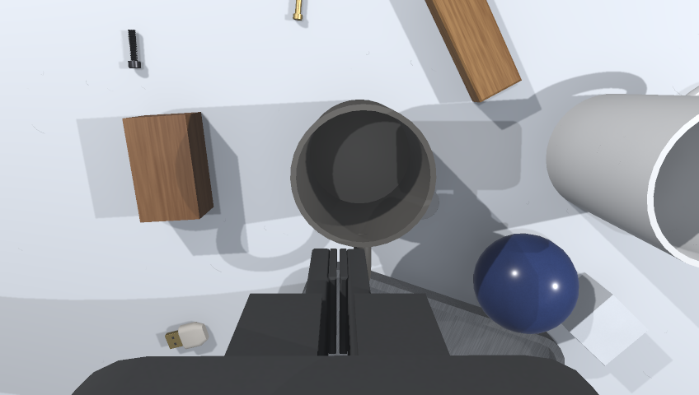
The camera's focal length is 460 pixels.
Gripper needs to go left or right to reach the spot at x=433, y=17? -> right
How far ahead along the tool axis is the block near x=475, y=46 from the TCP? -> 7.0 inches
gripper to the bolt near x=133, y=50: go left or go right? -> left
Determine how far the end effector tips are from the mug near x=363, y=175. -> 7.7 inches
